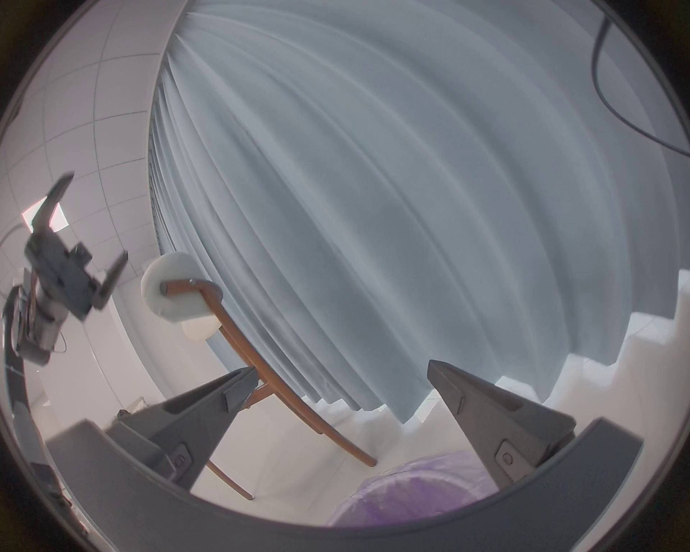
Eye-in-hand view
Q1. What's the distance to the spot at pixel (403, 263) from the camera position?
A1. Approx. 0.347 metres.

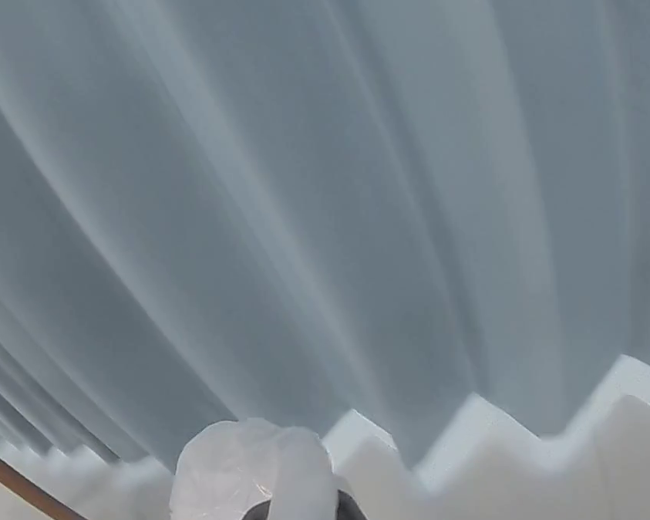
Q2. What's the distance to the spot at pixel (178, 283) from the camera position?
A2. Approx. 0.411 metres.

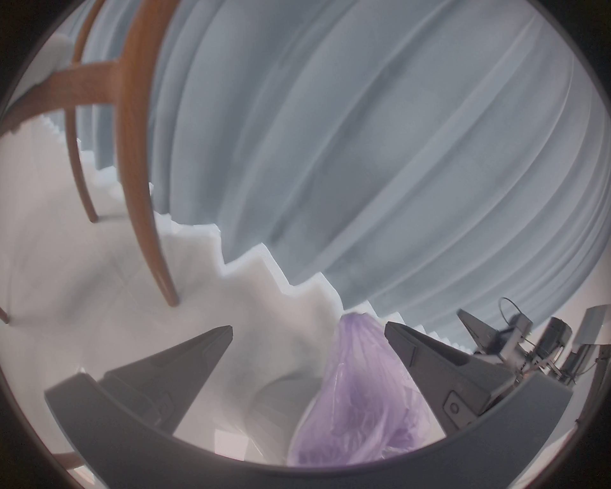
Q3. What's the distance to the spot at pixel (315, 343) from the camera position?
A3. Approx. 0.417 metres.

